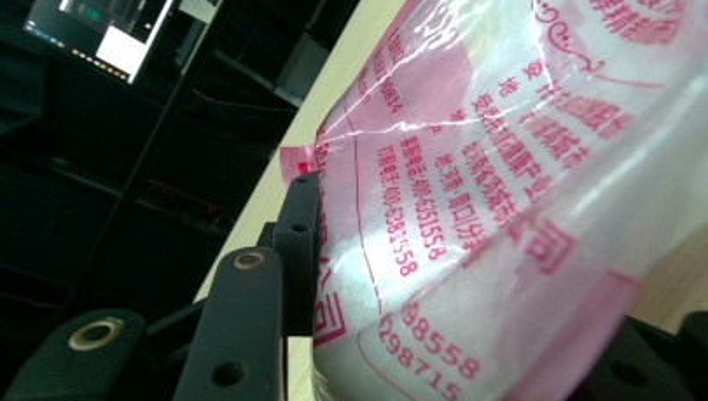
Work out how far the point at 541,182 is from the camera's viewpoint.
approx. 0.065 m

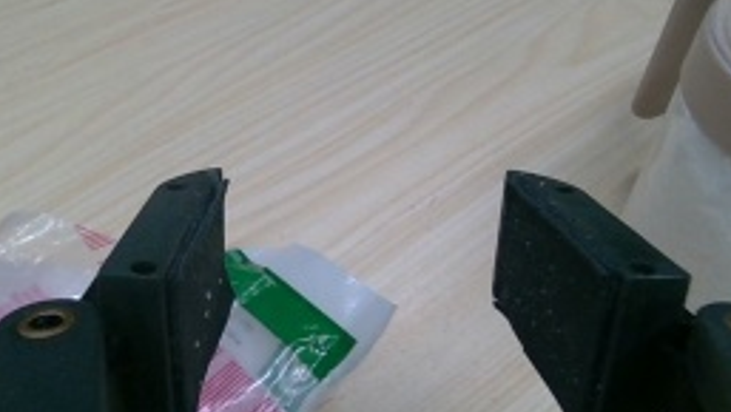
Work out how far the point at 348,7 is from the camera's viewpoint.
approx. 0.338 m

